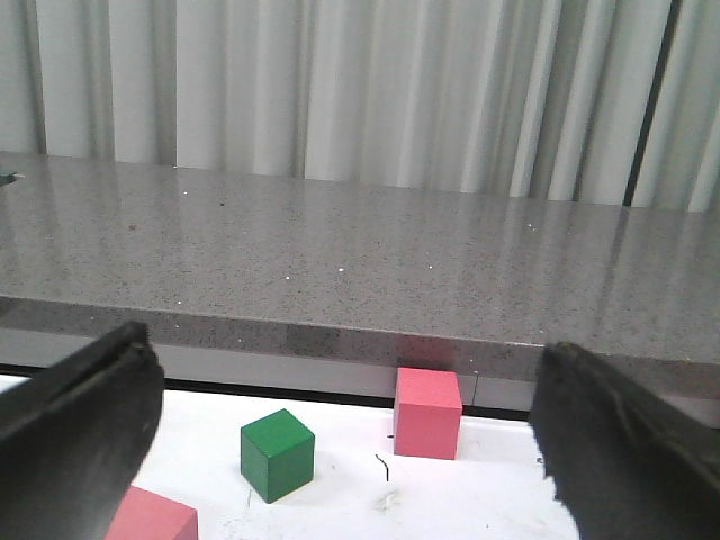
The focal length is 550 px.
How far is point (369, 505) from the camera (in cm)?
47.8
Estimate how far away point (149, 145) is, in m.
1.193
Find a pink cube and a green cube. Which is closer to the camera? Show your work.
Pink cube: at (428, 412), depth: about 51.8 cm
Green cube: at (276, 452), depth: about 46.2 cm
Comparison: 46.2 < 51.8
Answer: green cube
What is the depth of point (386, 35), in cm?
109.3
